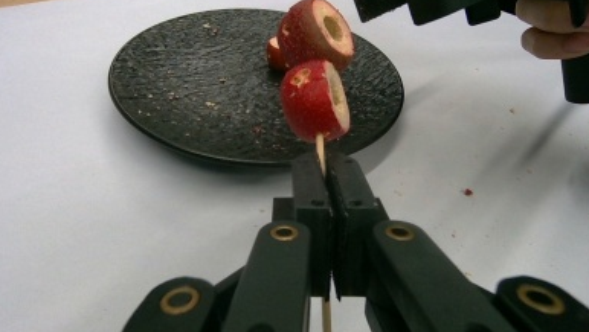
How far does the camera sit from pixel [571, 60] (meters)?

About 0.204 m.

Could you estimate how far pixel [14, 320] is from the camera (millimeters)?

The camera is 130 mm from pixel [14, 320].

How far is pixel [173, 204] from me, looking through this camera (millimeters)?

Its depth is about 176 mm.

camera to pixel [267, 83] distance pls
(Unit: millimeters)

Roughly 251 mm from the viewpoint.

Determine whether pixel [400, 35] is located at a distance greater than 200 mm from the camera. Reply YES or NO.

YES

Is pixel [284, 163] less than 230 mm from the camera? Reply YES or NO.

YES

